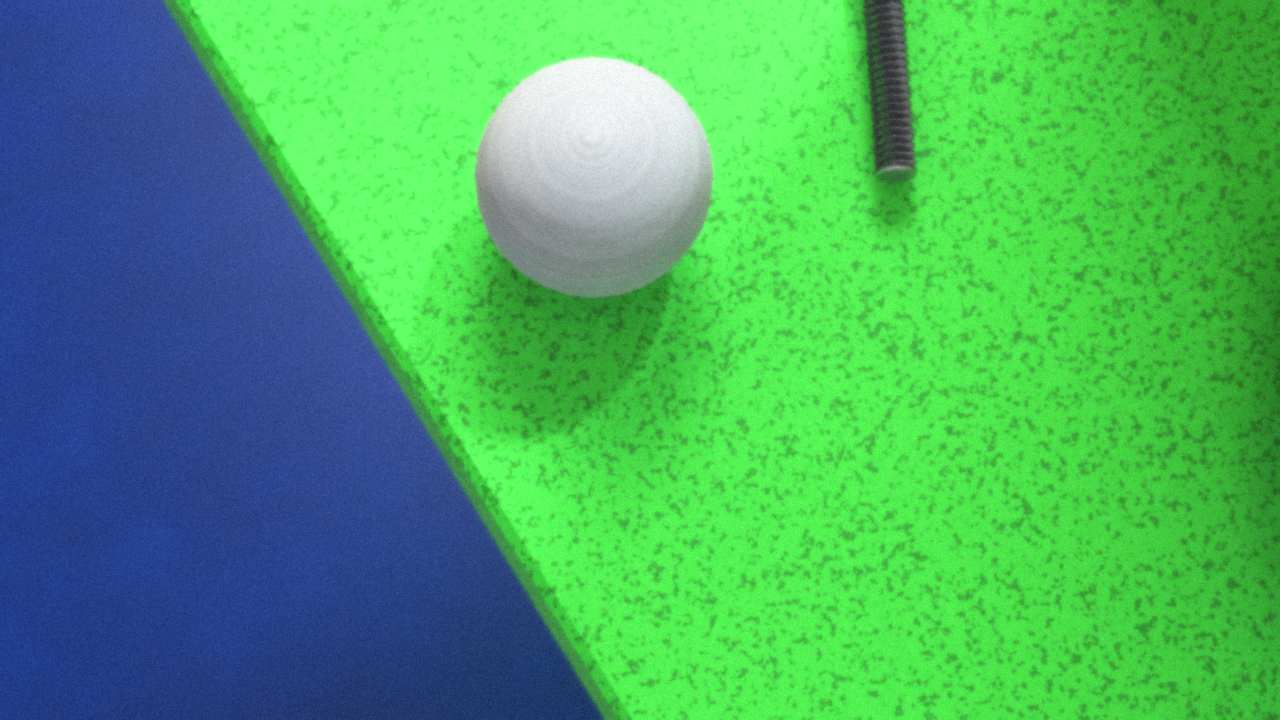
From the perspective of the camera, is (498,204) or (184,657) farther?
(184,657)

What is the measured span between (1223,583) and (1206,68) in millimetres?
99

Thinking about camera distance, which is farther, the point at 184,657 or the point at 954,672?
the point at 184,657

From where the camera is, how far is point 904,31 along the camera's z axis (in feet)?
1.851

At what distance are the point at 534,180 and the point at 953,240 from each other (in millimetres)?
86

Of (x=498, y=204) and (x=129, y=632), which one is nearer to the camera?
(x=498, y=204)

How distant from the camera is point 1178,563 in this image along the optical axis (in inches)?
21.37

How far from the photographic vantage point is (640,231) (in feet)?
1.721

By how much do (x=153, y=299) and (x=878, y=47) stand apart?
32.51 inches

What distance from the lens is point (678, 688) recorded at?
53.7cm

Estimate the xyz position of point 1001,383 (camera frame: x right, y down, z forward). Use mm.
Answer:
(66, 4, 553)

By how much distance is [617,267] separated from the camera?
528 mm

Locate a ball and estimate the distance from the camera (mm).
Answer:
(593, 177), 520 mm

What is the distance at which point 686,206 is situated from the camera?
529 mm

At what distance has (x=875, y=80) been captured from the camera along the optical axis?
56.1 cm

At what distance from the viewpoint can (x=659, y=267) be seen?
0.534 meters

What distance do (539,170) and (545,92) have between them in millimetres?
15

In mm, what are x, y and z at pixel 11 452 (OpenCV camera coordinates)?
(-276, 41, 1324)
